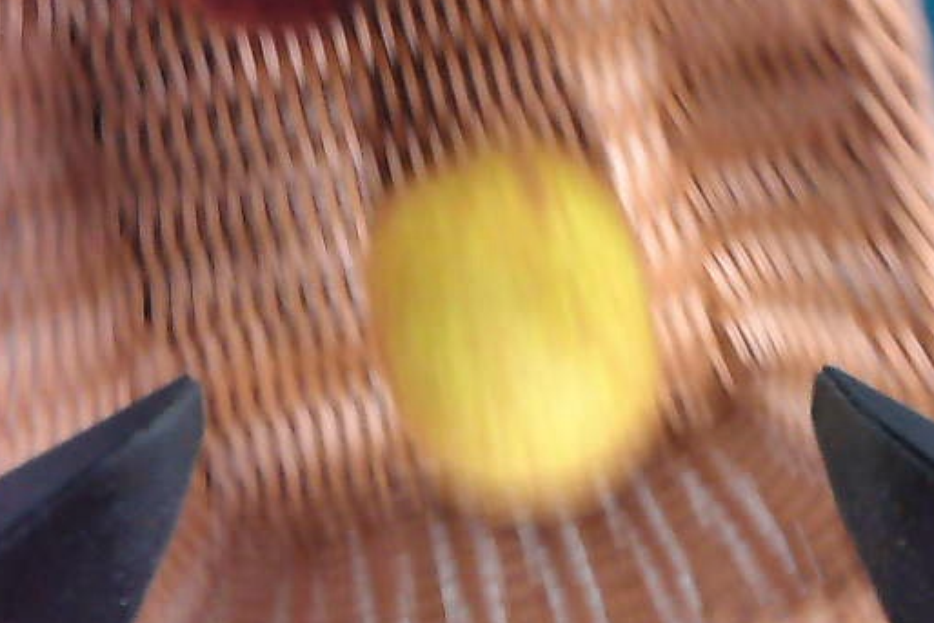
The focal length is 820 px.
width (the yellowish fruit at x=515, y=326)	55 mm
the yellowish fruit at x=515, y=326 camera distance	154 mm
